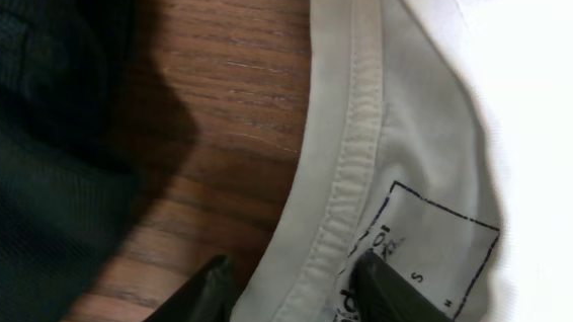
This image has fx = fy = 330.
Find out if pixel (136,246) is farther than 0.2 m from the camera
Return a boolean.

False

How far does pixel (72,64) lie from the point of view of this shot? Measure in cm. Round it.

7 cm.

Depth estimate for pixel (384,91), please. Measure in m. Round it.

0.10 m.

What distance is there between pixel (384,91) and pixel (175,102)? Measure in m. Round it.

0.07 m.

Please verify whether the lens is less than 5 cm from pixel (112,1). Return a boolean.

False

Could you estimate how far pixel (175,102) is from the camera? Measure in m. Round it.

0.11 m.

